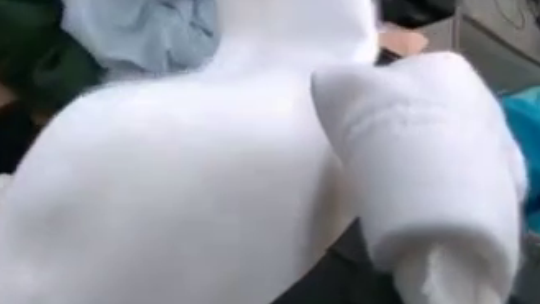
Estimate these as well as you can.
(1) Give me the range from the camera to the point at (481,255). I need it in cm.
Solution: 6cm
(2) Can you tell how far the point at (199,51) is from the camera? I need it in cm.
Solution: 49cm
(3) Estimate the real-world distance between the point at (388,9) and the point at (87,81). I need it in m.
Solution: 0.26m
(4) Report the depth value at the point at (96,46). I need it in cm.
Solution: 45cm
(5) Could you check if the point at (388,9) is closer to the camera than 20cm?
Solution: nope
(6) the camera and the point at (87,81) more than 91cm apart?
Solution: nope
